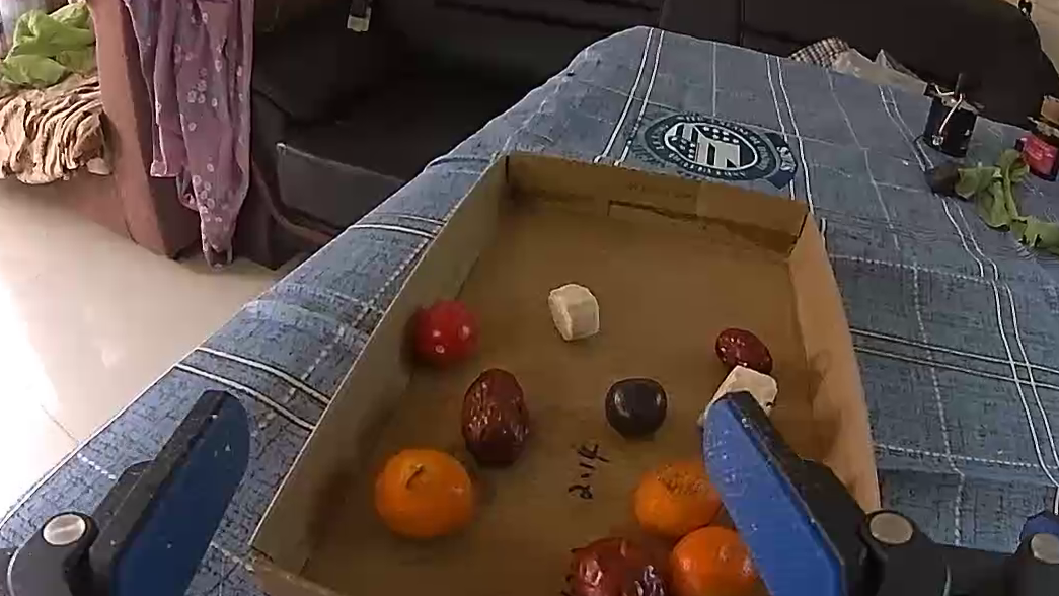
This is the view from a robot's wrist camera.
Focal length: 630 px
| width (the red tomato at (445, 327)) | 2.9 centimetres |
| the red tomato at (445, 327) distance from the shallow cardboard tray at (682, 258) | 16.6 centimetres |
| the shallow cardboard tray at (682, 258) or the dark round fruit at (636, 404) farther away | the shallow cardboard tray |
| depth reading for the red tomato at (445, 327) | 27.7 centimetres |
